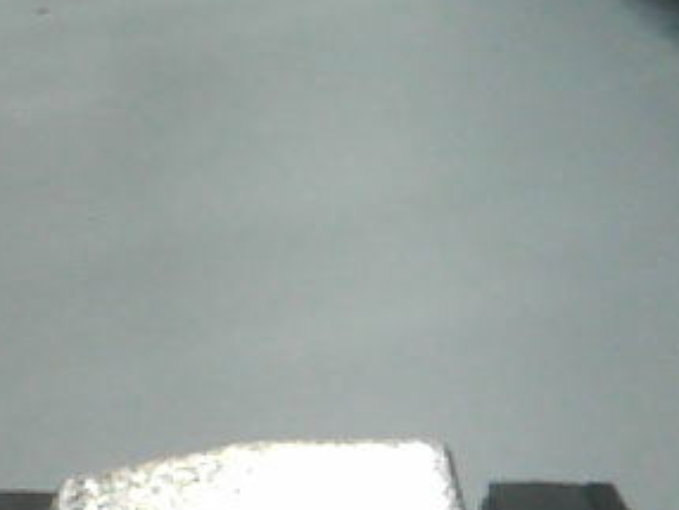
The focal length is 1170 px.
From the viewpoint of this photo, pixel (611,202) is 203 cm away.
The camera is separated from pixel (675,314) by 183 cm.
For pixel (535,456) versus pixel (416,117), closer to the camera is pixel (535,456).
The camera is separated from pixel (58,247) by 190 cm.
In camera coordinates, pixel (96,421) has a depth of 163 cm.
The camera's distance to pixel (172,347) comes out to 174 cm.
Between pixel (611,202) and pixel (675,314), the distance is 27 cm.
